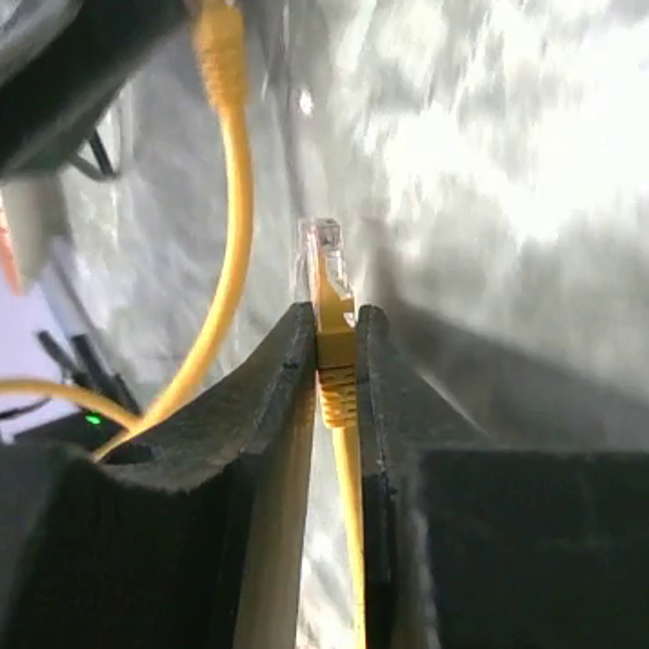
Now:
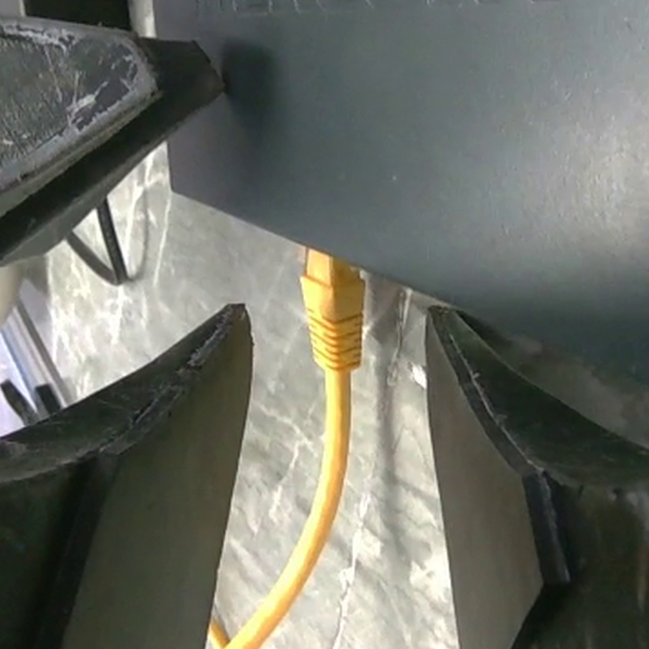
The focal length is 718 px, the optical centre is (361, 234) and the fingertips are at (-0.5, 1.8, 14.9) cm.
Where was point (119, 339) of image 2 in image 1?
[119, 244]
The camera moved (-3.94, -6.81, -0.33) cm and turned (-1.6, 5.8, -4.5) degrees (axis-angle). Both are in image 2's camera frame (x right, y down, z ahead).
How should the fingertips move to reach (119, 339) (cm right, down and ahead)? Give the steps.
In image 1: (119, 244)
Lens distortion: small
Without the rotation = (119, 244) rotated by (1.6, -5.8, 4.5) degrees = (36, 201)
Shift in y = 201 - 339 = -138 px
Pixels from centre = 201 - 234 = -33 px
Depth = (focal length × move down - pixels from centre × move ahead) / shift = (718 × (-6.81) - (-33) × (-0.33)) / (-138) = (-4889.58 - 10.89) / (-138) = -4900.47 / (-138) = 35.5 cm
Right of the camera = (x - centre x) × depth / focal length = (119 - 361) × 35.5 / 718 = -12.0 cm
Down from the camera = (y - centre y) × depth / focal length = (339 - 234) × 35.5 / 718 = 5.2 cm
Offset = (right, down, depth) - fingertips = (-12.0, 5.2, 35.5) - (-0.5, 1.8, 14.9) = (-11.5, 3.4, 20.6) cm
Would closing now pinch that exact spot? no
